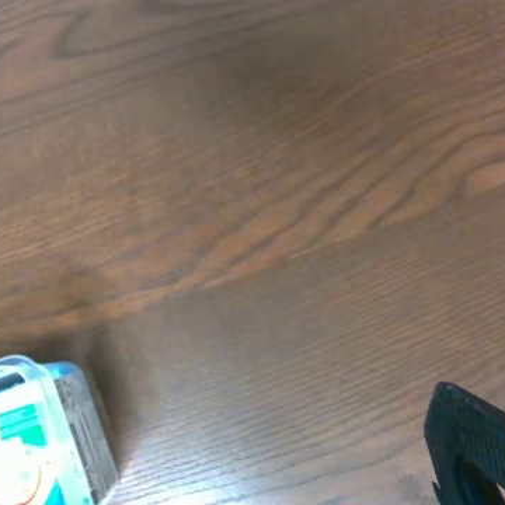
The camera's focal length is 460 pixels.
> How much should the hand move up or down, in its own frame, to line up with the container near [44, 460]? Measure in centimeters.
down by 20.1cm
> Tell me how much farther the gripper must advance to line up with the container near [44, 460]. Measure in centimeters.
approximately 16.0cm
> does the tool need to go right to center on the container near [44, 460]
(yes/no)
no
